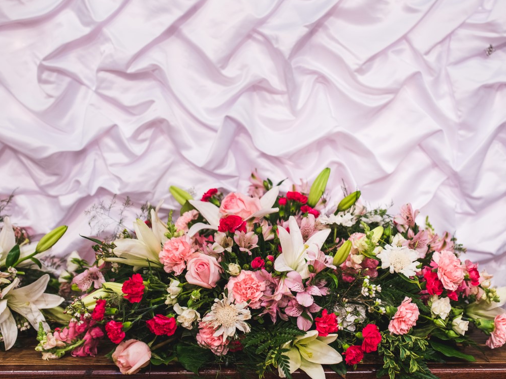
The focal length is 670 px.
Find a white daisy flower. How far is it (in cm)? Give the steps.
Location: (228, 317)
Endpoints: (204, 317), (249, 318)
Size in the image = sqrt((249 - 204)^2 + (318 - 317)^2) = 45 px
Real size ≈ 7.2 cm
Distance = focal length * real size / size in the image = 670 * 7.2 / 45 = 107.2 cm
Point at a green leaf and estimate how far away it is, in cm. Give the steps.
Location: (450, 351)
Endpoints: (428, 343), (474, 360)
Size in the image = sqrt((474 - 428)^2 + (360 - 343)^2) = 49 px
Real size ≈ 8.6 cm
Distance = focal length * real size / size in the image = 670 * 8.6 / 49 = 117.6 cm
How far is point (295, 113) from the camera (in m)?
1.375
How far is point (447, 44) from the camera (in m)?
1.367
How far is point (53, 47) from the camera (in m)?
1.330
